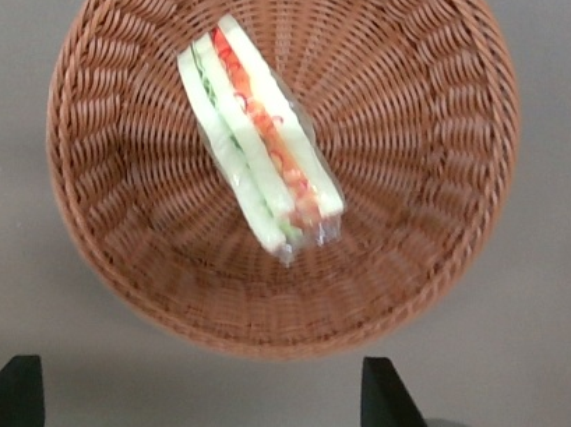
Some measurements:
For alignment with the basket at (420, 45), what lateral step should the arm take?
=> 0.128 metres right
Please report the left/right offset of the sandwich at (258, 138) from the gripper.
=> 0.019 metres right
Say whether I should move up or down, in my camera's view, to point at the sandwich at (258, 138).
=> up
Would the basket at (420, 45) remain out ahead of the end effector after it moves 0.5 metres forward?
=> no
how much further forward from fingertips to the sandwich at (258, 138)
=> 0.138 metres
